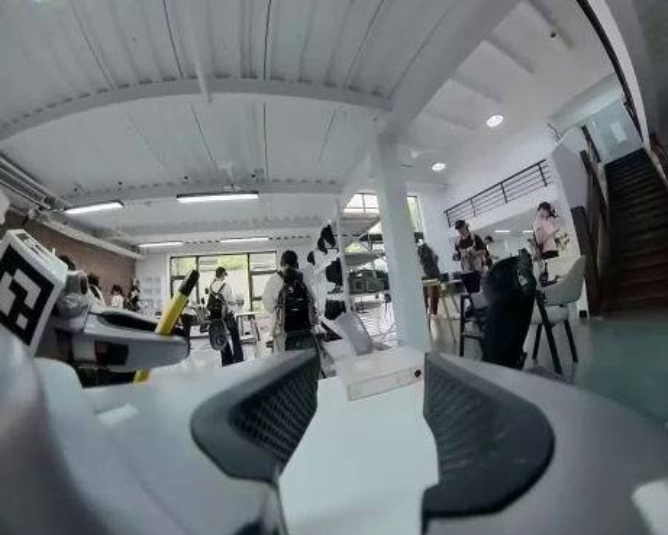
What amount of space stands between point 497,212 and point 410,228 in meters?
5.001

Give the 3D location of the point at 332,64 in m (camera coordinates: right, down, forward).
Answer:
(-0.078, -1.614, 1.335)

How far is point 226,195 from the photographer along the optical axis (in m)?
2.755

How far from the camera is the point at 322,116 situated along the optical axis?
1.970 meters

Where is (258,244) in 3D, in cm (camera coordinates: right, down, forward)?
(-189.1, -55.6, 539.8)

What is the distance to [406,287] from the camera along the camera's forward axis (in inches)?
73.71

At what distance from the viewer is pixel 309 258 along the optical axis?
380.9 centimetres

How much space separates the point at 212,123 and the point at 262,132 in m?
0.551

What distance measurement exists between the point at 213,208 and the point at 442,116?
6062 millimetres

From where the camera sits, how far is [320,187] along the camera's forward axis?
11.282ft

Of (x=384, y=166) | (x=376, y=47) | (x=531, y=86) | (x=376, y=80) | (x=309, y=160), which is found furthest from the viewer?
(x=531, y=86)

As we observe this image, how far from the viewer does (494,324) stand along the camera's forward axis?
0.626 m

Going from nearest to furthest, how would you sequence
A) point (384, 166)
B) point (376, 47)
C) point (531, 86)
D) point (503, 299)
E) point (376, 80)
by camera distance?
point (503, 299) → point (376, 47) → point (376, 80) → point (384, 166) → point (531, 86)

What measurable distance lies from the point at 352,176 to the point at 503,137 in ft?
18.314

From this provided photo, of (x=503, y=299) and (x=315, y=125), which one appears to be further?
(x=315, y=125)

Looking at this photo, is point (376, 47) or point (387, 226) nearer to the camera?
point (376, 47)

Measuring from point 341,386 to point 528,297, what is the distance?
2.802 ft

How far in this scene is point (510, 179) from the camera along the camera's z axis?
4.467 meters

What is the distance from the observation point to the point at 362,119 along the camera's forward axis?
79.60 inches

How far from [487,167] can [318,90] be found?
6114 millimetres

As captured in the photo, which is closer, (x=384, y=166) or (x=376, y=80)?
(x=376, y=80)

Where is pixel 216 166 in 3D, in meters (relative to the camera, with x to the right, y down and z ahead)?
(-1.643, -1.331, 2.678)

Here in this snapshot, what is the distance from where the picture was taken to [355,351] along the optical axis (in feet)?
5.097
